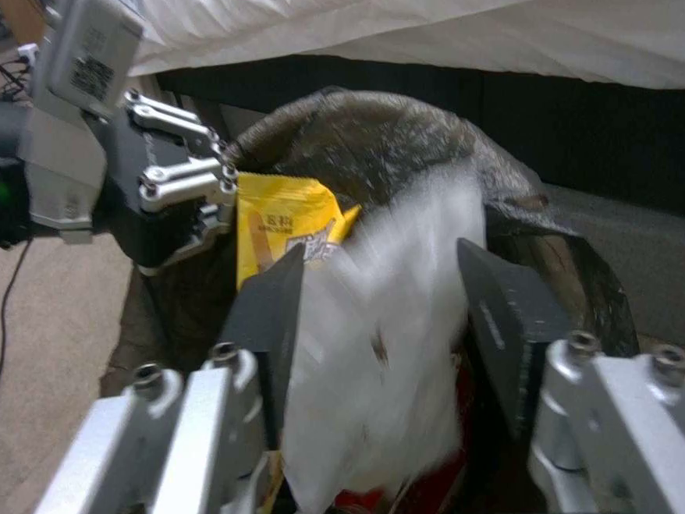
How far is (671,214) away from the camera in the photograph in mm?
446

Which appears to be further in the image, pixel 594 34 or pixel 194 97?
pixel 194 97

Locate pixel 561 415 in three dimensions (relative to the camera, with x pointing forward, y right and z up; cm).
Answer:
(8.0, 4.7, -2.6)

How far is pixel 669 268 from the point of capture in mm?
467

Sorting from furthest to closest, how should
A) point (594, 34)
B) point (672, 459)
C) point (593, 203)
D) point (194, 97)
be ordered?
point (194, 97) > point (593, 203) > point (594, 34) > point (672, 459)

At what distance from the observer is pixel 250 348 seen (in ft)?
0.29

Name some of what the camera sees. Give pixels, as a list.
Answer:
- blurred crumpled white tissue [390, 334]
- yellow snack wrapper [281, 218]

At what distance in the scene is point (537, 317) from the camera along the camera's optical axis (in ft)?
0.29

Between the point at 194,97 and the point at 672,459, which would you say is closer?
the point at 672,459

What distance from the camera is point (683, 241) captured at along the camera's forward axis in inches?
17.28

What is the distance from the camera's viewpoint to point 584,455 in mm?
74

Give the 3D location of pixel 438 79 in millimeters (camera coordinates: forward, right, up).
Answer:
(551, 141, 194)

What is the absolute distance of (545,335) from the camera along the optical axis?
0.08 m

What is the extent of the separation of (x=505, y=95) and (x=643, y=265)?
0.25m

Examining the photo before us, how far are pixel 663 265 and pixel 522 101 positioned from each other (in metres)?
0.24

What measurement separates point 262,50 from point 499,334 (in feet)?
2.14

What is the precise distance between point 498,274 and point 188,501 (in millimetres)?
85

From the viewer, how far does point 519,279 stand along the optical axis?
0.10 meters
